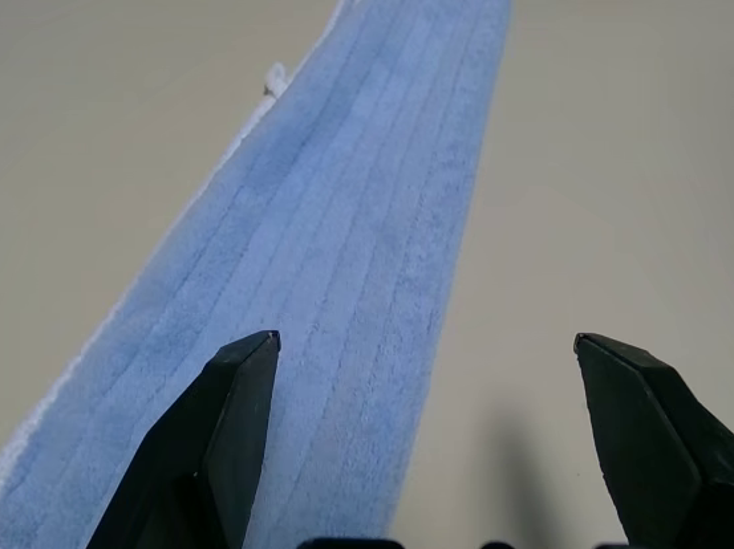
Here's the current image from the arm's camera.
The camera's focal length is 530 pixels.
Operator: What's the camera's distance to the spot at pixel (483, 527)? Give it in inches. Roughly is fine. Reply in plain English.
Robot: The camera is 6 inches from the spot at pixel (483, 527).
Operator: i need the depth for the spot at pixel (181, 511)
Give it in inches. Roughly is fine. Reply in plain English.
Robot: Looks like 3 inches.
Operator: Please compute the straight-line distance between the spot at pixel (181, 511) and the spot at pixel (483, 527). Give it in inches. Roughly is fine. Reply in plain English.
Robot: 4 inches
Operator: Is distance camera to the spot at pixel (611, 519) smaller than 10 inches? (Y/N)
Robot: Y
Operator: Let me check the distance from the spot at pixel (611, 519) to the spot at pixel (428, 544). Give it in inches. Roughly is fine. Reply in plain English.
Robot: Best guess: 2 inches.
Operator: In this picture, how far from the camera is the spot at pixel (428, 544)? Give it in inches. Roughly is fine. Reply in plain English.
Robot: I'd estimate 6 inches.
